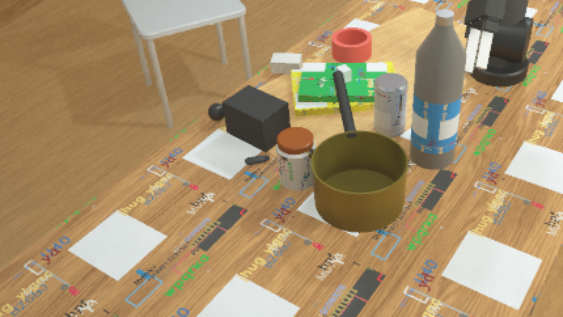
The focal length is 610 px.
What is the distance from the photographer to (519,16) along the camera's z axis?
50.73 inches

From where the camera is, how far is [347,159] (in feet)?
3.826

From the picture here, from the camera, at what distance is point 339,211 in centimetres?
104.3

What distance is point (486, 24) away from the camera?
105.6cm

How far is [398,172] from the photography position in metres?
1.119

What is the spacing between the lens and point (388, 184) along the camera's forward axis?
1145 millimetres

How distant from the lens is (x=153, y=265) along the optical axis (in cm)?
105.2

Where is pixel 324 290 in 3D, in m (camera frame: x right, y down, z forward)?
(0.069, 0.209, 0.980)

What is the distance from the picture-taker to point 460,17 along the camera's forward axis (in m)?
1.621

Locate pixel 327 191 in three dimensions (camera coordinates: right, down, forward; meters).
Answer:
(0.079, 0.056, 1.030)

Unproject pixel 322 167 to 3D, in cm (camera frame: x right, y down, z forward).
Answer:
(7.8, 1.6, 114.0)

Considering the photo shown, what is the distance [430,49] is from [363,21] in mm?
647

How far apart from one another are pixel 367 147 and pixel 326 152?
8.0 cm

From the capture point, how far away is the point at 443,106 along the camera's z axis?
3.521 ft
